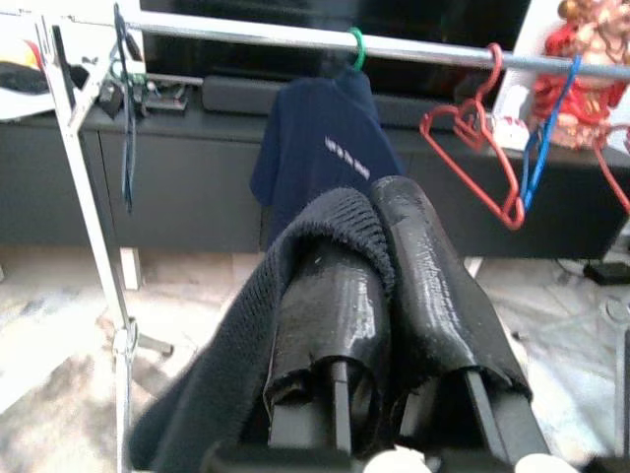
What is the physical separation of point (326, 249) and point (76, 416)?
3.673 feet

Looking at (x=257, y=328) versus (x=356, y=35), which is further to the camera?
(x=356, y=35)

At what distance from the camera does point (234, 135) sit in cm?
94.3

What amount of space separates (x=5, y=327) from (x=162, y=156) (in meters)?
0.713

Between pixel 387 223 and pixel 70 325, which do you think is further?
pixel 70 325

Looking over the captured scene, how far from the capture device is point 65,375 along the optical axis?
1.016 m

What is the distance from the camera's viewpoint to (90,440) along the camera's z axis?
2.914 feet

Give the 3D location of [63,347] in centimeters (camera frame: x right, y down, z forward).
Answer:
(-69.4, 31.5, 108.7)

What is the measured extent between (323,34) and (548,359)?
124.2 centimetres

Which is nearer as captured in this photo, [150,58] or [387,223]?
[387,223]

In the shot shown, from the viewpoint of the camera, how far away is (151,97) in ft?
3.455

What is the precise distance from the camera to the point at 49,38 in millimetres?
516

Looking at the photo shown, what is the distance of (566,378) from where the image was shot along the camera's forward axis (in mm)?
1213

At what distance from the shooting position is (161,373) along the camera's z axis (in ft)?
3.464

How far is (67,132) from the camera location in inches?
23.67

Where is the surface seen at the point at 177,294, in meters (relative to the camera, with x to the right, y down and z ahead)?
(-0.462, 0.206, 1.323)

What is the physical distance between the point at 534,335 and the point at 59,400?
141.9 cm

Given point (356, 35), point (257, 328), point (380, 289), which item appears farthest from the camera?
point (356, 35)

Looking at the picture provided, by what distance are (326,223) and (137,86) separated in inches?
47.07

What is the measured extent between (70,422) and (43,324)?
0.358 meters

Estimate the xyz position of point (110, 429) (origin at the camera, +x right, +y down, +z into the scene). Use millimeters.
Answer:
(-475, 452, 914)

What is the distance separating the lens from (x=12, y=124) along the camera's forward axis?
2.856 ft

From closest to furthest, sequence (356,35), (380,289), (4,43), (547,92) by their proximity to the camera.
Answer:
(380,289), (356,35), (4,43), (547,92)
